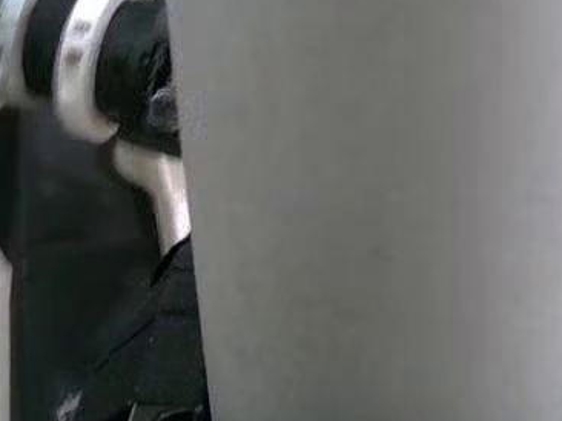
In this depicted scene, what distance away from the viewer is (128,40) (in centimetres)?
21.7

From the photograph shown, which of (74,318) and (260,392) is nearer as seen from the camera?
(260,392)

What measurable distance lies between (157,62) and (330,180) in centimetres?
18.0

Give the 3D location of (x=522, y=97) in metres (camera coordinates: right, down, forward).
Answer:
(0.018, -0.009, 0.046)

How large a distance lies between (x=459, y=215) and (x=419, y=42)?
0.014 metres

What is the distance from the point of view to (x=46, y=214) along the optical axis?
307 millimetres

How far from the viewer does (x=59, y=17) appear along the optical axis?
0.741ft

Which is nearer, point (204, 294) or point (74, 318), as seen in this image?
point (204, 294)

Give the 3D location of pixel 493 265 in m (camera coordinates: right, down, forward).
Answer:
(0.017, 0.004, 0.051)

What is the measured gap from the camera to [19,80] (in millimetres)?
252

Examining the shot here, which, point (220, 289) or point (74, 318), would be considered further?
point (74, 318)

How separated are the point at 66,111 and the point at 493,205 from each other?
0.212 meters

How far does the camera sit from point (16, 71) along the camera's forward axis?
0.813 feet

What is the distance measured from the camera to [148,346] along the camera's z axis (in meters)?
0.070

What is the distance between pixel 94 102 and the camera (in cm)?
23.2

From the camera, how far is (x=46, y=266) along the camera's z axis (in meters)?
0.285

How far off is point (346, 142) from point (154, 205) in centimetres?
26.7

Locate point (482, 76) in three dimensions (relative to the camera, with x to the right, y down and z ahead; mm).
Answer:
(15, -10, 46)

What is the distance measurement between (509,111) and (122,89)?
195 millimetres

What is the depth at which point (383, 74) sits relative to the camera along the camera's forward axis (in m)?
0.046
